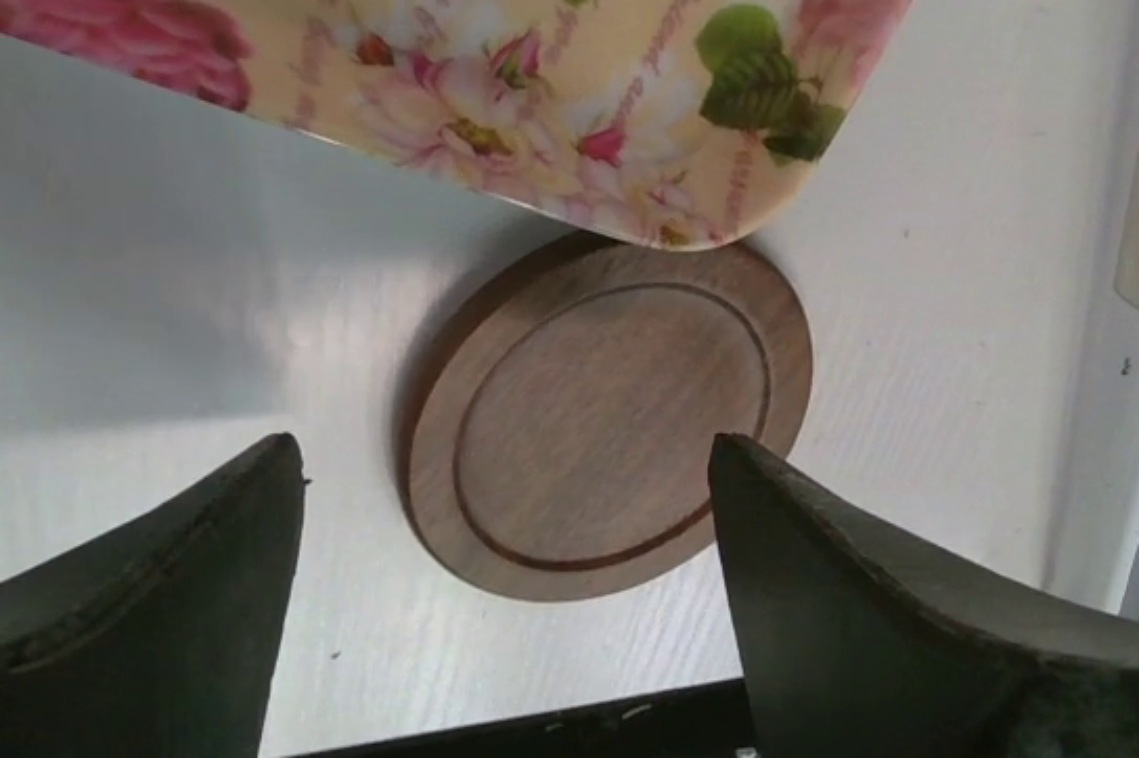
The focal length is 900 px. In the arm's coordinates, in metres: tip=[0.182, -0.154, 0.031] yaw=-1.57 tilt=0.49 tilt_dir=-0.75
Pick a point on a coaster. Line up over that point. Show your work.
Coaster: pixel (610, 417)
Spot straight below the gripper: (472, 396)
Offset right in the image ~ 0.029 m
Offset up in the image ~ -0.011 m
Image right, in the arm's axes = (cos(yaw), sin(yaw)) = (cos(-1.57), sin(-1.57)) = (0.001, -1.000)
Image up, in the arm's axes = (-sin(yaw), cos(yaw)) = (1.000, 0.001)
Move = offset right * image right + offset up * image up = 0.029 * (0.001, -1.000) + (-0.011) * (1.000, 0.001) = (-0.011, -0.029) m
New position = tip + move = (0.182, -0.154) + (-0.011, -0.029) = (0.171, -0.183) m
Distance to move = sqrt((-0.011)**2 + (-0.029)**2) = 0.031 m
Lined up to begin with (within 0.02 m)? 0.031 >= 0.02, so no
